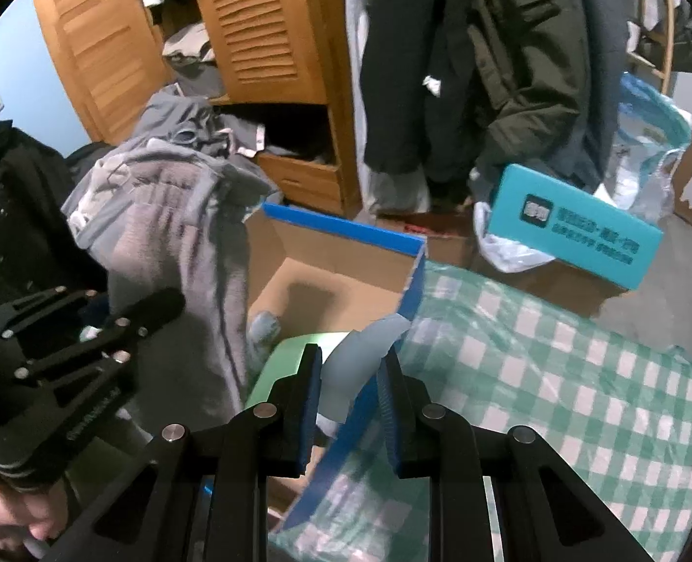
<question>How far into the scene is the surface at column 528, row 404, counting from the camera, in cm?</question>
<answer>29.1 centimeters.</answer>
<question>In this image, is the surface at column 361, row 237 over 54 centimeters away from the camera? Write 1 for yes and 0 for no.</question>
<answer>0</answer>
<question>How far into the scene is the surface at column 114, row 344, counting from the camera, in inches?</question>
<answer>4.1 inches.</answer>
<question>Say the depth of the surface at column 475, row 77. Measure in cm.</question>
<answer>41.6 centimeters.</answer>
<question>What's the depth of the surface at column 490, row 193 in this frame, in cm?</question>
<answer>53.8 centimeters.</answer>
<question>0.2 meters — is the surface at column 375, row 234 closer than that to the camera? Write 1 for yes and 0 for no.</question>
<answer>0</answer>
